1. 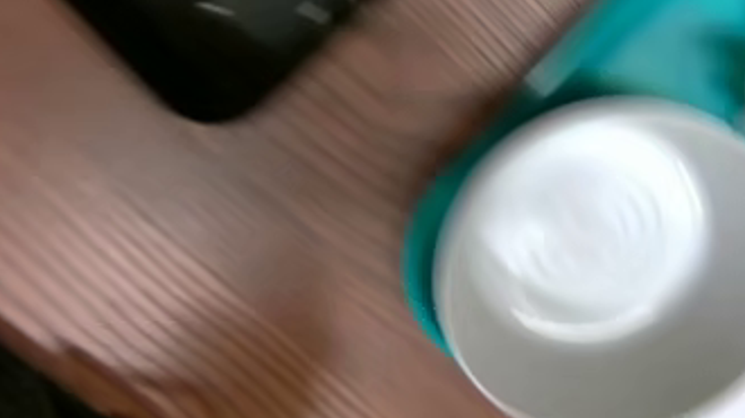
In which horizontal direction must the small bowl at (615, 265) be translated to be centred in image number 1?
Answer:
left
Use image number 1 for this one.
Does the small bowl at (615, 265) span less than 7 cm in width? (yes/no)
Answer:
no
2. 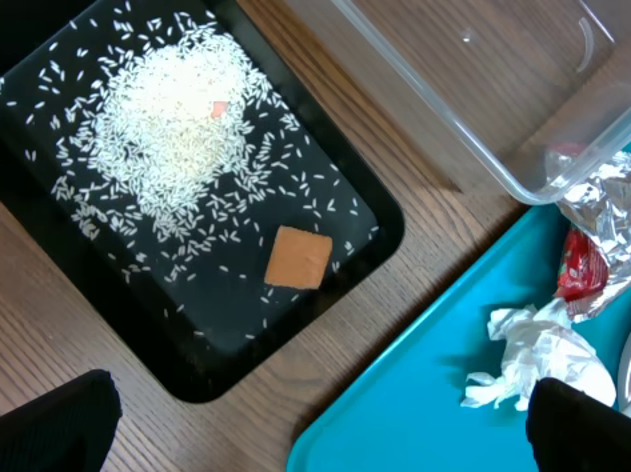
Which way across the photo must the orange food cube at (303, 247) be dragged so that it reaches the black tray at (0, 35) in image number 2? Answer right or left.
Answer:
left
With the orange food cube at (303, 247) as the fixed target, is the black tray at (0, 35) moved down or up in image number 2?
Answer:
down
